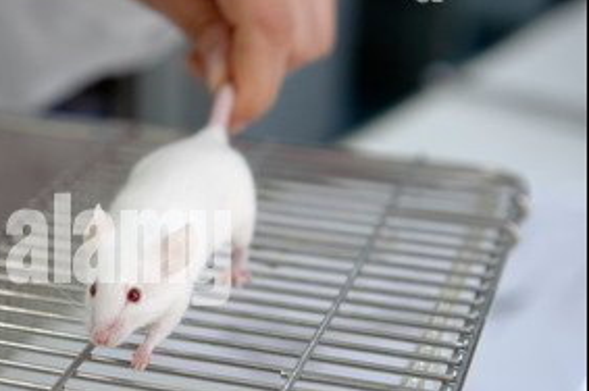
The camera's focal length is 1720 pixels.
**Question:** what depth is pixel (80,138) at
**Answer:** about 52.9 centimetres

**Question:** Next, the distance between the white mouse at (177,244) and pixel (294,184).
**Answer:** about 11.6 centimetres

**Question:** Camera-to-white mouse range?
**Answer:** about 38.1 centimetres

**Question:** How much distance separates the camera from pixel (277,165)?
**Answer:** about 50.5 centimetres

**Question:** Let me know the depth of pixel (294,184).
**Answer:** about 49.0 centimetres

